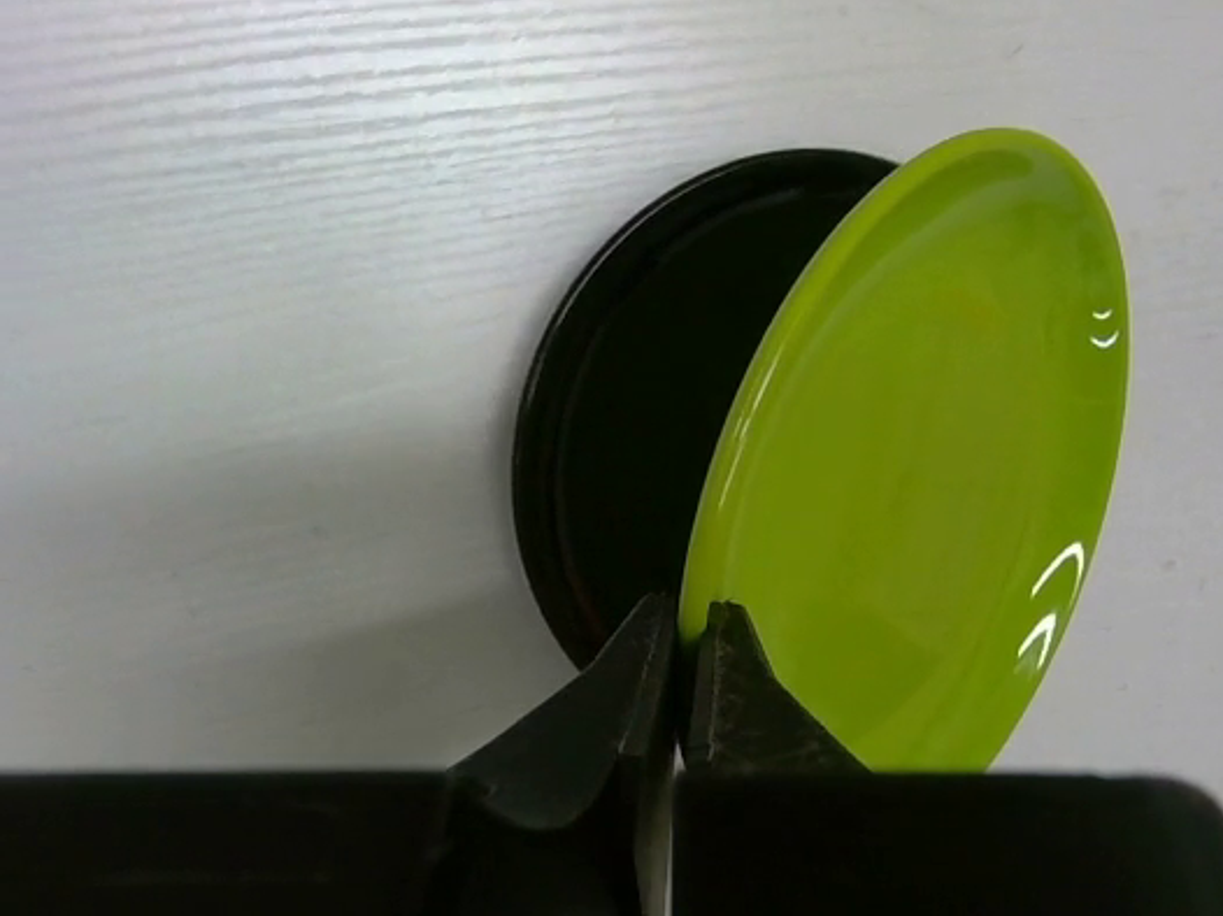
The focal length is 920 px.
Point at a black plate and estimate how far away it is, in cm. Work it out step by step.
Pixel: (647, 347)
Opposite edges: (539, 602), (767, 154)
Size in the image = √((767 − 539)² + (602 − 154)²) = 503 px
Real size ≈ 11.2 cm
Depth = focal length × real size ÷ size in the image = 920 × 11.2 ÷ 503 = 20.5 cm
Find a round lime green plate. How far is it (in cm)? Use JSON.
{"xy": [907, 489], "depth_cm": 19.0}
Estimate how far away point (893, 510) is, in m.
0.19
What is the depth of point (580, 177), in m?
0.20
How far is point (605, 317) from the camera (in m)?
0.20
